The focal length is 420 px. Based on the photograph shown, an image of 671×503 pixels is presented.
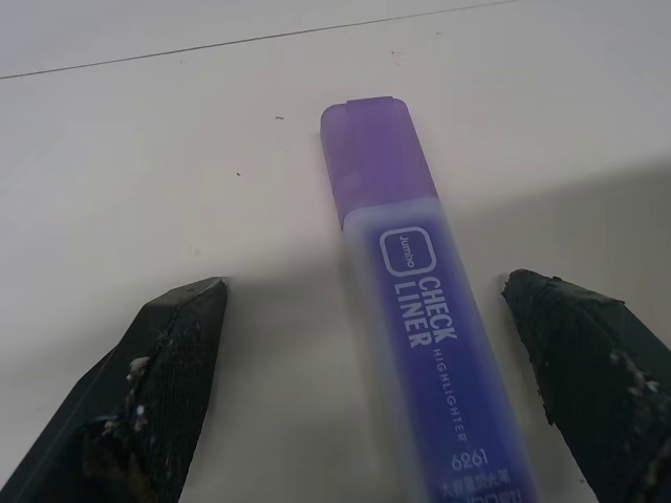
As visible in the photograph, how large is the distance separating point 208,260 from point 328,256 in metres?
0.031

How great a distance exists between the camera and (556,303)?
8.1 centimetres

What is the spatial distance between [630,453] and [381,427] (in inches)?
1.81

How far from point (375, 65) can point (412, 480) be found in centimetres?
12.5

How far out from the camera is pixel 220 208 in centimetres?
11.5

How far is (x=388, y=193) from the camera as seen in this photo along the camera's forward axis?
99 millimetres

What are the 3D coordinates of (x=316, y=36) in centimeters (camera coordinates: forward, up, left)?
(14.8, 7.8, 0.7)

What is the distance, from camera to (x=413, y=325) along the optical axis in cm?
8.6

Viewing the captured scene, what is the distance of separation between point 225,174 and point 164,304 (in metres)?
0.053

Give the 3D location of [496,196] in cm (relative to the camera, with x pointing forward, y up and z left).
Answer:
(12.0, 1.7, -4.6)

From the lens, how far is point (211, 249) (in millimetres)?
109

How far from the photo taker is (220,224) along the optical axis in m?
0.113

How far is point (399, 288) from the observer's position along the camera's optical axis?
3.51 inches

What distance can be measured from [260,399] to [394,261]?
0.140ft

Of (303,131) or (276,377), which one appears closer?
(276,377)

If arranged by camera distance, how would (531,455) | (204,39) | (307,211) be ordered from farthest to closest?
1. (204,39)
2. (307,211)
3. (531,455)

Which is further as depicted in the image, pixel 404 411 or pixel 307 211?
pixel 307 211

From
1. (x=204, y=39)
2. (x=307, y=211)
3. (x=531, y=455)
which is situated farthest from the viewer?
(x=204, y=39)

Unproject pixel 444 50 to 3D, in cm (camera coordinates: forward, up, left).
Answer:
(14.8, 7.3, -3.8)

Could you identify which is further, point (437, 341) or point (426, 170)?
point (426, 170)

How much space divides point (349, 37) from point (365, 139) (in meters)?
0.065

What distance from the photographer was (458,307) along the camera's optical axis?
0.288 ft

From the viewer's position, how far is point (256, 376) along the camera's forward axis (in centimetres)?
9.5
